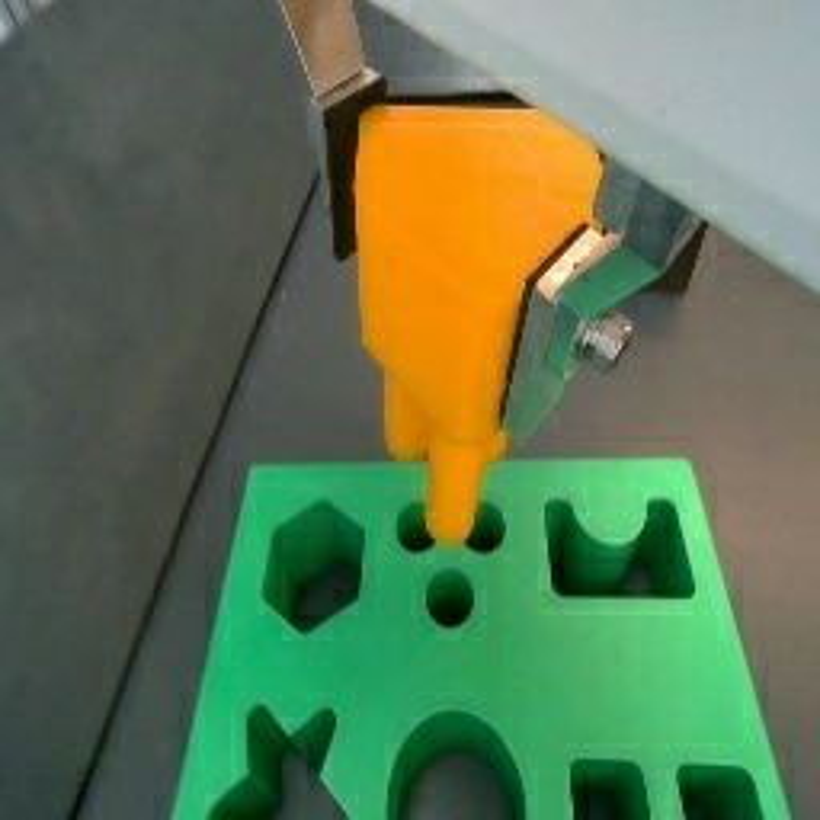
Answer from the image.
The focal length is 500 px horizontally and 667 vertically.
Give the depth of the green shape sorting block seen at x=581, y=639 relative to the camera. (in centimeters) 21.4 cm
